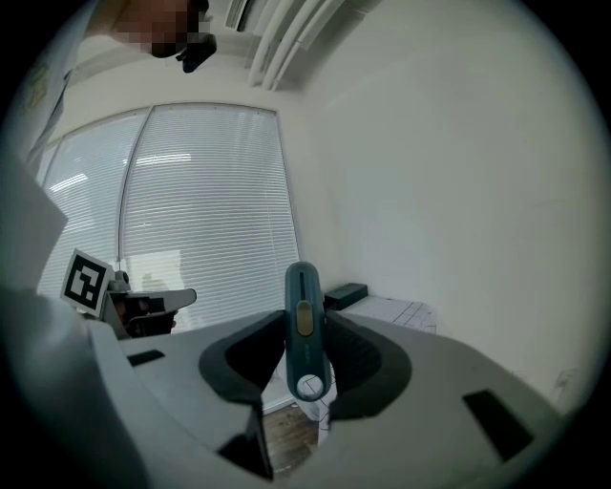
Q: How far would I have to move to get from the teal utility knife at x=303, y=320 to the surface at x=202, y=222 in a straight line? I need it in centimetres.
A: 83.9 centimetres
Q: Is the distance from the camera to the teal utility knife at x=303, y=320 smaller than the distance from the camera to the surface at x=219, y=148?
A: yep
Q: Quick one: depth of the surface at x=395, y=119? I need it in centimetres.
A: 50.1 centimetres
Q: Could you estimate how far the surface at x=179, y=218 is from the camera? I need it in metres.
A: 0.633 metres
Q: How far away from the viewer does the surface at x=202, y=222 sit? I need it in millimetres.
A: 693 millimetres
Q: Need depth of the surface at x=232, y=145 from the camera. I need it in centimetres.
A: 81.1 centimetres
